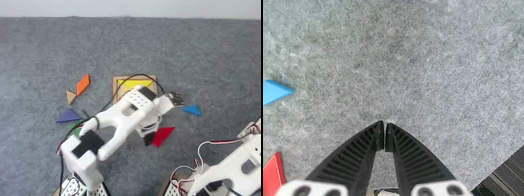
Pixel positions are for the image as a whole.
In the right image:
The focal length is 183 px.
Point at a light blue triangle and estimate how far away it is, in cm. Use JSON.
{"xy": [273, 92], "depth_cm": 21.1}
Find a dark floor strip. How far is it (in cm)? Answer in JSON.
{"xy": [507, 176], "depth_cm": 96.3}
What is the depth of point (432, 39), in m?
0.211
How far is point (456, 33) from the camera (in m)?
0.210
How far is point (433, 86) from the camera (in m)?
0.217
